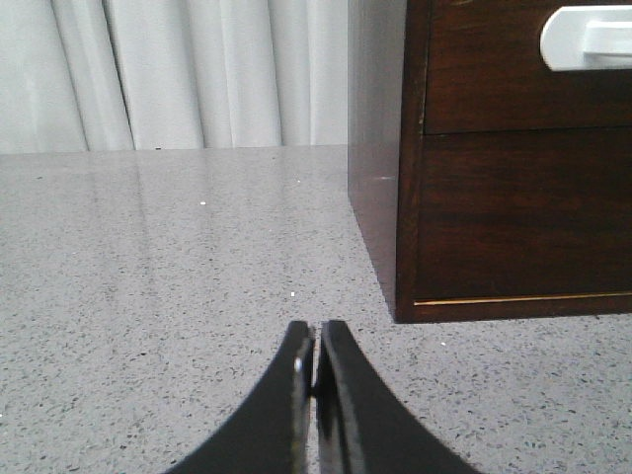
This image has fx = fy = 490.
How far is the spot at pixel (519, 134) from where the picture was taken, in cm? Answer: roughly 26.2 cm
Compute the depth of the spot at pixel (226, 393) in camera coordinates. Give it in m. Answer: roughly 0.248 m
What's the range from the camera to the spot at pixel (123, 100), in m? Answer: roughly 0.742 m
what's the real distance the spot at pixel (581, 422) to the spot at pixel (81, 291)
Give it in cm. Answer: roughly 31.7 cm
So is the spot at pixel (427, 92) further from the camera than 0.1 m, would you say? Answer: yes
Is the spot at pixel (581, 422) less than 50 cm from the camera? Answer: yes
